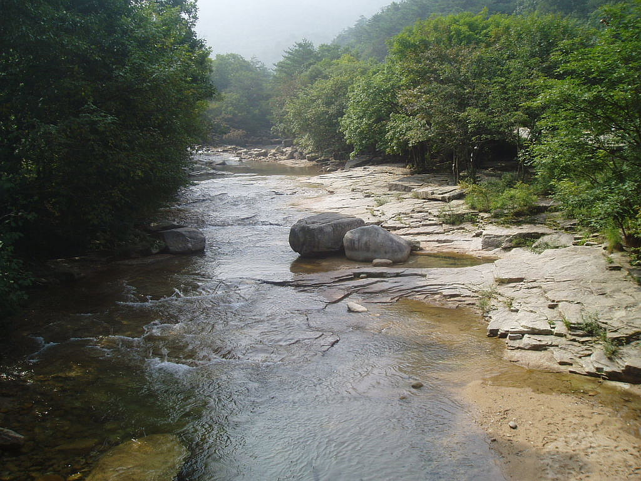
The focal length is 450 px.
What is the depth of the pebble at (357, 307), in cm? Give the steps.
Edge pixels: (346, 306), (367, 309)
Actual size: about 40.8 cm
Apparent size = sqrt((367 - 346)^2 + (309 - 306)^2) = 21 px
Distance from the camera = focal length * actual size / apparent size = 450 * 40.8 / 21 = 874.3 cm
